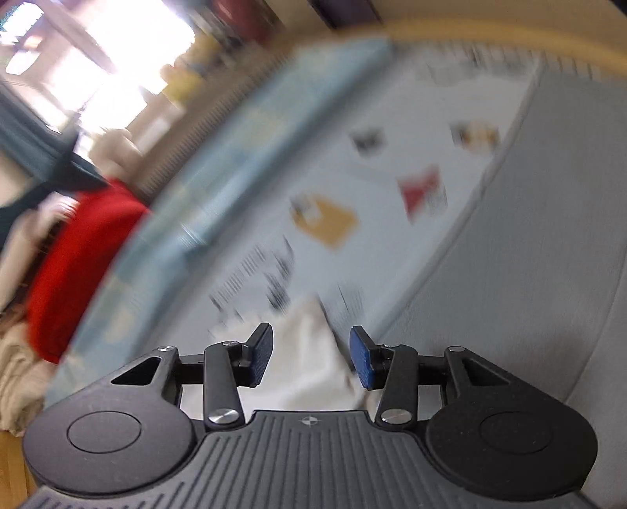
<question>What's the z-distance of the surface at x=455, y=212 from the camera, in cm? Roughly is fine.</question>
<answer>Somewhere near 32 centimeters.</answer>
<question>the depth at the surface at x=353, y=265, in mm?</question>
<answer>The camera is 371 millimeters from the surface at x=353, y=265.</answer>
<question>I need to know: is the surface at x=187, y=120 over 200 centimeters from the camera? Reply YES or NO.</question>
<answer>NO.</answer>
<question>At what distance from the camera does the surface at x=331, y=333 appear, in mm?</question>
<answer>I'd estimate 340 millimeters.</answer>
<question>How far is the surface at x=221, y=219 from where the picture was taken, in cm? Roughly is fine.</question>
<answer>It's roughly 59 centimeters from the lens.</answer>
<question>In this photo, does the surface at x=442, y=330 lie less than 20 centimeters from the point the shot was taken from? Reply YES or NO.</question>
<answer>NO.</answer>
